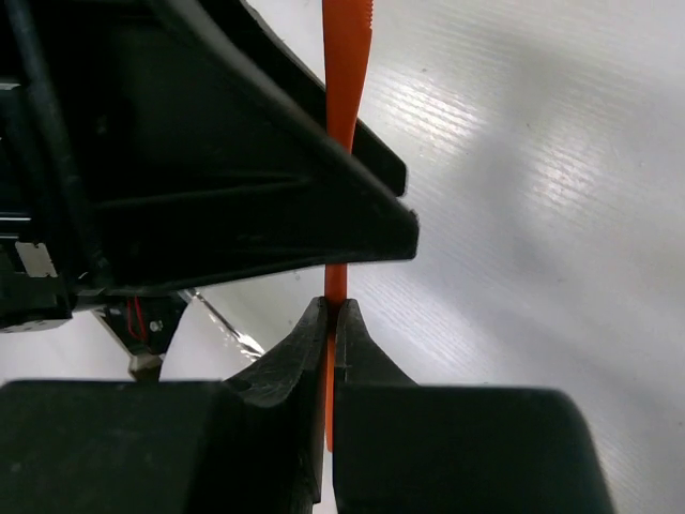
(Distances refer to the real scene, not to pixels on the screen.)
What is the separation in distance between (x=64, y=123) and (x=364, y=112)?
0.241 metres

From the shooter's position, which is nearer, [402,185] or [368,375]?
[368,375]

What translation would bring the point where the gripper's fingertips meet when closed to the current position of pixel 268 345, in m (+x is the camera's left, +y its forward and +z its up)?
(0.067, 0.214, -0.060)

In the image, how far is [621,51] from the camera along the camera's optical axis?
22.1 centimetres

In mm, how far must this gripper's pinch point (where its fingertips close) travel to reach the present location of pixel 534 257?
152

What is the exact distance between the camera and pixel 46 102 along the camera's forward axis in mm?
81

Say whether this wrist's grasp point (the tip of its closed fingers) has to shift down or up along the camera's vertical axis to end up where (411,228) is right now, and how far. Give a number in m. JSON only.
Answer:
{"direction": "up", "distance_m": 0.026}

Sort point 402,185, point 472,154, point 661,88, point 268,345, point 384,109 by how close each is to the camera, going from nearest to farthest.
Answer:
point 402,185 → point 661,88 → point 472,154 → point 384,109 → point 268,345

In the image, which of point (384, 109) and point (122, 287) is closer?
point (122, 287)

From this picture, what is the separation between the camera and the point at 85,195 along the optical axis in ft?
0.297

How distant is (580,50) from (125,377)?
524 millimetres

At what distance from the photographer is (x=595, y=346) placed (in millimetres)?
234

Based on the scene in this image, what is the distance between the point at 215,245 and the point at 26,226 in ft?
0.139

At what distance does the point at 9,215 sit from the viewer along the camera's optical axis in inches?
3.76

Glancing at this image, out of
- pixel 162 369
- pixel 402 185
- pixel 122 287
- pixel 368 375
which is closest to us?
pixel 368 375

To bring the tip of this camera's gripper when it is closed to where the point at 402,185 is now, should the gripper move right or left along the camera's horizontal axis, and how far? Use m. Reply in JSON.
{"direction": "right", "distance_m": 0.024}

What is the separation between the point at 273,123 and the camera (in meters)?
0.098

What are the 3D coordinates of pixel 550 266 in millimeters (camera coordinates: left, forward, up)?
(-116, 244, -7)

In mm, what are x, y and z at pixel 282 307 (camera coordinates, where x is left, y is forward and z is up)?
(59, 352, -45)

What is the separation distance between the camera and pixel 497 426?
31mm

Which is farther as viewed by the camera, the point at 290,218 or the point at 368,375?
the point at 290,218

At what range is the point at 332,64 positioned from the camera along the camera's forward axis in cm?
12.0

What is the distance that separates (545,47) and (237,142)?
0.217 metres

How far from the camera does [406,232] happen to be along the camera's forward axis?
0.381ft

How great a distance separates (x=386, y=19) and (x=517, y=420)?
0.313 m

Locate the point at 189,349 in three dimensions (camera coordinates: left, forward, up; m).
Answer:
(0.159, 0.411, -0.094)

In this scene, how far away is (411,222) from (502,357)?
180 millimetres
